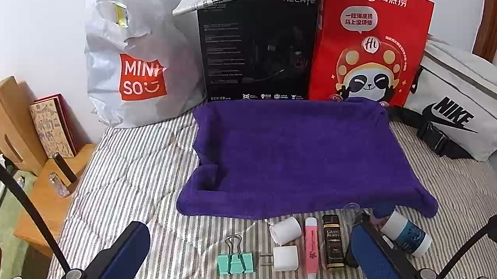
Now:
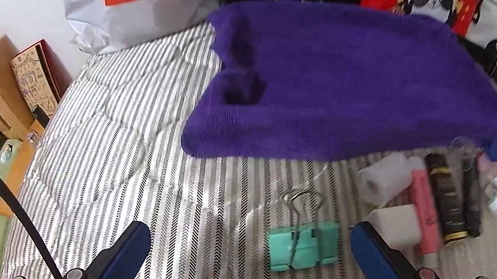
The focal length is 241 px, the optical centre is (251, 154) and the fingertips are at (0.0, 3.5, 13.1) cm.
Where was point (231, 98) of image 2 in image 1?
[204, 186]
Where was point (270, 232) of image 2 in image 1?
[219, 255]
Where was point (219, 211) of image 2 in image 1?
[195, 244]
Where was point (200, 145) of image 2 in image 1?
[186, 209]
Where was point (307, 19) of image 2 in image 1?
[264, 114]
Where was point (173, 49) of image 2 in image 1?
[170, 134]
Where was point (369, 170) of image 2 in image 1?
[275, 226]
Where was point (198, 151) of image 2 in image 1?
[186, 212]
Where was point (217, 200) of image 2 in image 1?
[195, 238]
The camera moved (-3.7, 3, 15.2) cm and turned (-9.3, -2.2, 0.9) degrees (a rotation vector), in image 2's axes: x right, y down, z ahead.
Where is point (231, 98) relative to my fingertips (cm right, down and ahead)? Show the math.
Match in image 1: (204, 186)
Lens distortion: small
With the camera's turn undone = (204, 186) rotated by (9.3, 2.2, -0.9) degrees = (214, 147)
Shift in y = 147 − 98 = 49 px
Pixels from centre = 147 − 154 = -7 px
Depth = (focal length × move down − pixels from centre × move ahead) / shift = (241 × 3 − (-7) × 15.2) / 49 = (723 − (-106.4)) / 49 = 829.4 / 49 = 16.9 cm
Right of the camera = (x − centre x) × depth / focal length = (231 − 251) × 16.9 / 241 = -1.4 cm
Down from the camera = (y − centre y) × depth / focal length = (98 − 154) × 16.9 / 241 = -3.9 cm
From the fingertips = (right, down, depth) − fingertips = (-1.4, -3.9, 16.9) − (0.0, 3.5, 13.1) = (-1.4, -7.4, 3.8) cm
If I closed now, would that point be between the fingertips? no
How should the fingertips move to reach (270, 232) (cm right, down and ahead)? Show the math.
Match in image 1: (219, 255)
Lens distortion: too large to triangulate
Depth by eye ≈ 14.0 cm
Right of the camera ≈ 1.2 cm
Down from the camera ≈ 4.7 cm
From the fingertips = (right, down, depth) − fingertips = (1.2, 4.7, 14.0) − (0.0, 3.5, 13.1) = (1.2, 1.2, 0.9) cm
If I closed now, would that point be between the fingertips? maybe
